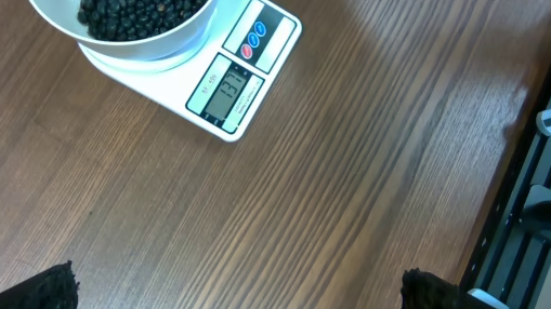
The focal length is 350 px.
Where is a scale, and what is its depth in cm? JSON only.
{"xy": [209, 81], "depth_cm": 34.3}
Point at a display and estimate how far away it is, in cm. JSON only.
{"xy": [233, 83], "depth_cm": 34.8}
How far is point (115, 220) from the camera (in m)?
0.337
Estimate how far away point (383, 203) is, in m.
0.353
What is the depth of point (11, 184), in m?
0.338
